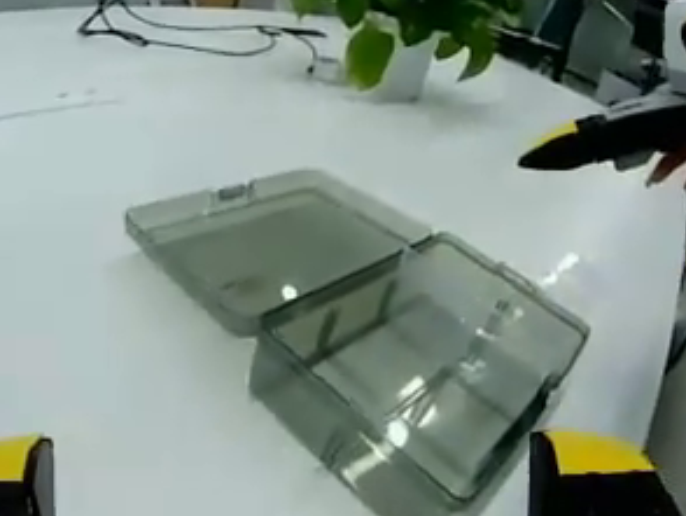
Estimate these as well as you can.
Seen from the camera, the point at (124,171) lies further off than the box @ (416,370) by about 8.8 cm.
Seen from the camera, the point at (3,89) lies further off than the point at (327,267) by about 14.7 cm.
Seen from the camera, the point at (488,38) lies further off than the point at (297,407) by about 45.6 cm.
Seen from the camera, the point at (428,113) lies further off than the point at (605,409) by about 45.0 cm.
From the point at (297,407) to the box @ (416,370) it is 8.8 cm.
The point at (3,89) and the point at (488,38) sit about 65.9 cm from each other.
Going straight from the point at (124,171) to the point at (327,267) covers 19.4 cm.
